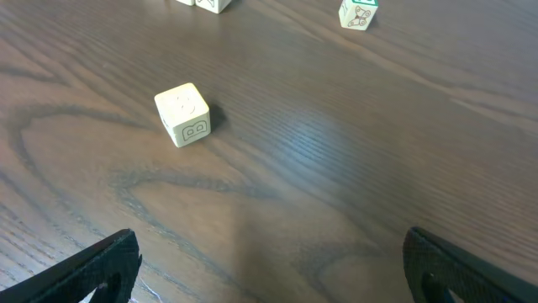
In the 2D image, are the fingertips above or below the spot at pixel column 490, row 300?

Above

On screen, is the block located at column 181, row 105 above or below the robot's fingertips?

Above

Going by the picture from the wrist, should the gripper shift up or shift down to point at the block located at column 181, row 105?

Up

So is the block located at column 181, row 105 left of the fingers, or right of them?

Left

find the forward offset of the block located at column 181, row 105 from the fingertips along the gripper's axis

Around 11.4 cm

